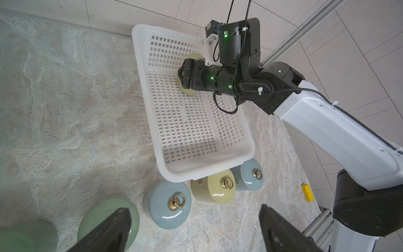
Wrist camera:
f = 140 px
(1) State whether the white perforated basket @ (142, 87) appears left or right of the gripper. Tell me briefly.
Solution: Left for the white perforated basket @ (142, 87).
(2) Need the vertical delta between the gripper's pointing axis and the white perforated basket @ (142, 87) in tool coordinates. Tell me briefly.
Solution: Should be 34 mm up.
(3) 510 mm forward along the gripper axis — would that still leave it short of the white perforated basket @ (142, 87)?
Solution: no
